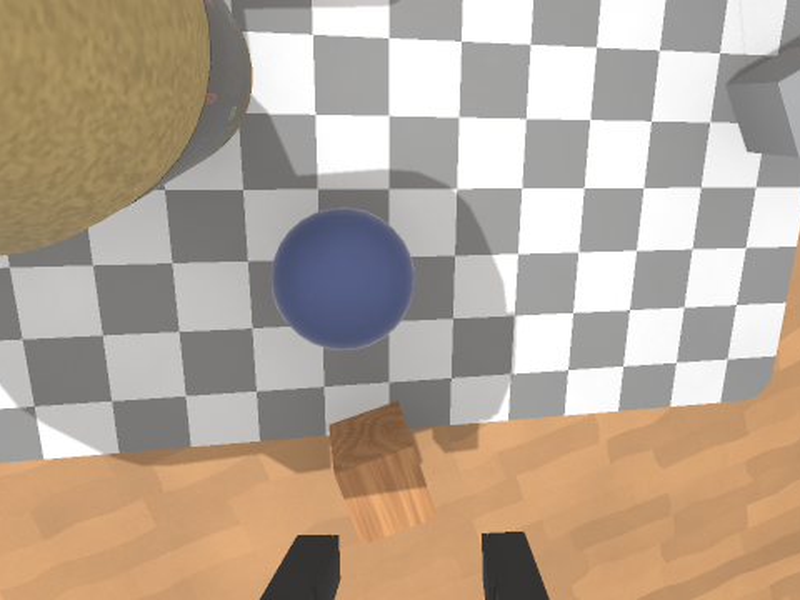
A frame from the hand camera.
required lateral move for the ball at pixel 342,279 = left
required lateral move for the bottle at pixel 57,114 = left
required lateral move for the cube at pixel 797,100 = right
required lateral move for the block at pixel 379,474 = left
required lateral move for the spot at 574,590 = right
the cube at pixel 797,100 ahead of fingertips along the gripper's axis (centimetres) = 3.3
